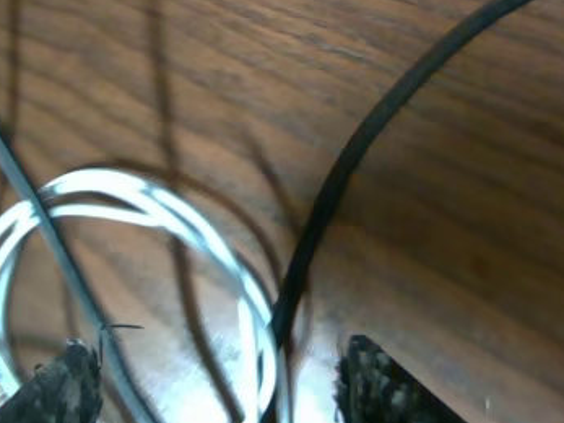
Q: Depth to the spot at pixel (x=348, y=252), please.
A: It's 141 mm away.
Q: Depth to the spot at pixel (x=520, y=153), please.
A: It's 132 mm away.
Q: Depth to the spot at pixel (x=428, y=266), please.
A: It's 136 mm away.
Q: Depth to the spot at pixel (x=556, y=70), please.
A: It's 131 mm away.
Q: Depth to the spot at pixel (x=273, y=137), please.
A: It's 147 mm away.
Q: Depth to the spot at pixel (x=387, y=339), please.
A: It's 138 mm away.
